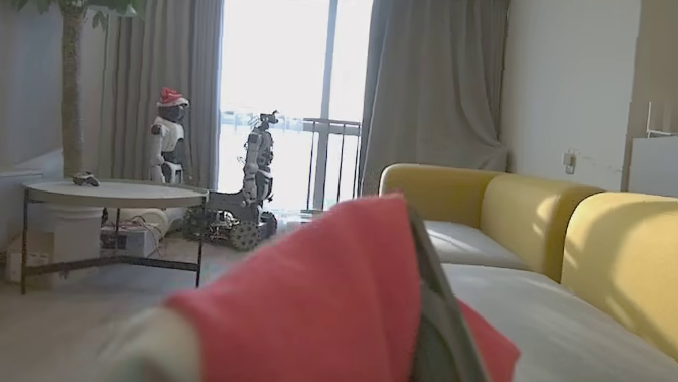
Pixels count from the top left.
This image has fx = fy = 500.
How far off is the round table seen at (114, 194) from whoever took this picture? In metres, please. 2.300 m.
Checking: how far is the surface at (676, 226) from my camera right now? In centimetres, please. 110.0 cm.
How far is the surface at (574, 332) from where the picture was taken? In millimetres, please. 1120 mm.
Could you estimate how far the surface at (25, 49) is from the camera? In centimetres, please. 284.3 cm.
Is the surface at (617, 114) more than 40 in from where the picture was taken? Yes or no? Yes.
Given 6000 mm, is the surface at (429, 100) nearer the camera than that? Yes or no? Yes.
